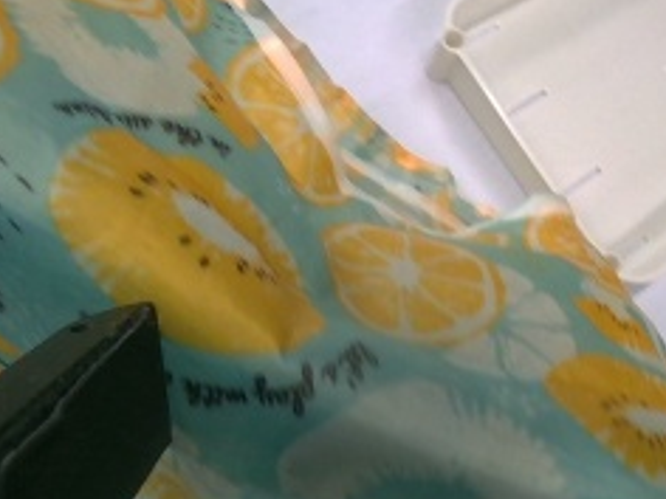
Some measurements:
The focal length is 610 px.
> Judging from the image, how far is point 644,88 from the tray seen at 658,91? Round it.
1 centimetre
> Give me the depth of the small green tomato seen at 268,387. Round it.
No small green tomato in this image
